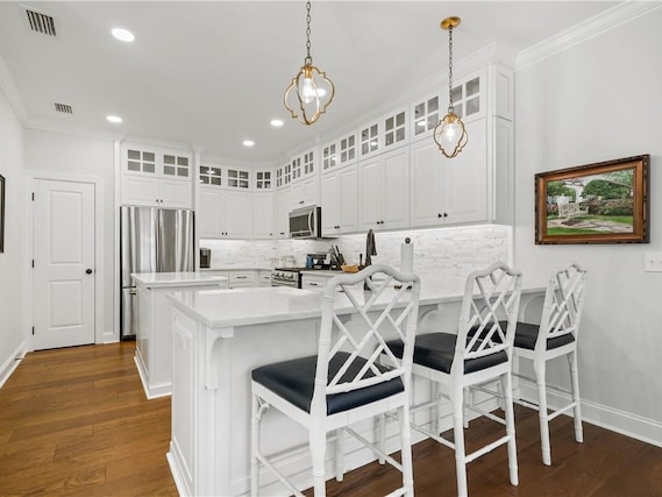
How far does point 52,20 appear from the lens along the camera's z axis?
7.98 ft

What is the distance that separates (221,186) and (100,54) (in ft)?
10.4

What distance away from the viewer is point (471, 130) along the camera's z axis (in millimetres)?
3098

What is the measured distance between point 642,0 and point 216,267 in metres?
5.71

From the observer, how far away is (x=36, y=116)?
4128mm

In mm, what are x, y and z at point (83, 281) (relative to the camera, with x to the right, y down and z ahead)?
(-3104, 406, 4523)

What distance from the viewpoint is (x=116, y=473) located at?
1927mm

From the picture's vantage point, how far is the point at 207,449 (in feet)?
5.26

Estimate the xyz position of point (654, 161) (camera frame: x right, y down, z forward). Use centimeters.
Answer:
(199, -54, 237)

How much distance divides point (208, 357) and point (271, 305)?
1.11ft

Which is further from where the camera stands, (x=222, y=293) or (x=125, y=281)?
(x=125, y=281)

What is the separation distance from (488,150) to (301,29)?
5.48ft

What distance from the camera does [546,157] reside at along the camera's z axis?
291 cm

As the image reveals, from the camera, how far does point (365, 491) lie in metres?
1.82

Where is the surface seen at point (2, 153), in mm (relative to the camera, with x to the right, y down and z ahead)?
(-3040, -884, 3317)

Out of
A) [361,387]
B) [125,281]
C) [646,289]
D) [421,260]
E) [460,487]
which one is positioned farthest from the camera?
[125,281]

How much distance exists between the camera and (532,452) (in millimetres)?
2225

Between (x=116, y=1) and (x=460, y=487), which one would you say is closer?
(x=460, y=487)

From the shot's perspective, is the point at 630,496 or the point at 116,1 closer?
the point at 630,496

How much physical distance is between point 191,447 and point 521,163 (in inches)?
120

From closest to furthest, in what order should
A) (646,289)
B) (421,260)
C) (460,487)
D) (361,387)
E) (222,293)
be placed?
(361,387)
(460,487)
(222,293)
(646,289)
(421,260)

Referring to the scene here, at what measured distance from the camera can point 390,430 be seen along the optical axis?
216 cm

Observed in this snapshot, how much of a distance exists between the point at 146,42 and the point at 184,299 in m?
2.07
